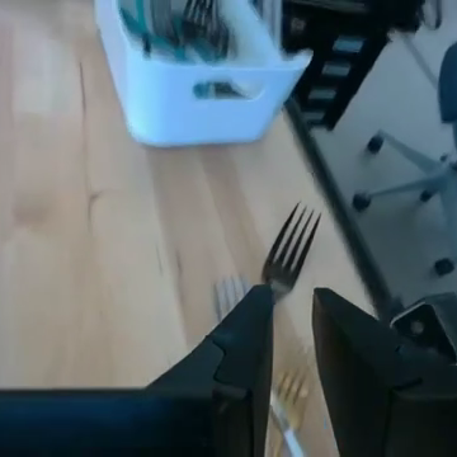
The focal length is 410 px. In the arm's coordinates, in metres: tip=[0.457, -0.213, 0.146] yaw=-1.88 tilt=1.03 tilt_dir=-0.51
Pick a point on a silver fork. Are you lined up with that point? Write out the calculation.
Silver fork: pixel (290, 248)
Going straight down, the gripper lands at: (191, 424)
Error right in the picture ≈ 0.061 m
Error up in the picture ≈ 0.125 m
Picture right, in the arm's axes = (cos(yaw), sin(yaw)) = (cos(-1.88), sin(-1.88)) = (-0.304, -0.953)
Picture up, in the arm's axes = (-sin(yaw), cos(yaw)) = (0.953, -0.304)
Move = error right × picture right + error up × picture up = 0.061 × (-0.304, -0.953) + 0.125 × (0.953, -0.304) = (0.101, -0.096) m
Target = tip + move = (0.457, -0.213) + (0.101, -0.096) = (0.558, -0.309) m
Distance to move = √(0.101² + (-0.096)²) = 0.139 m
Lined up (within 0.02 m)? 0.139 ≥ 0.02, so no
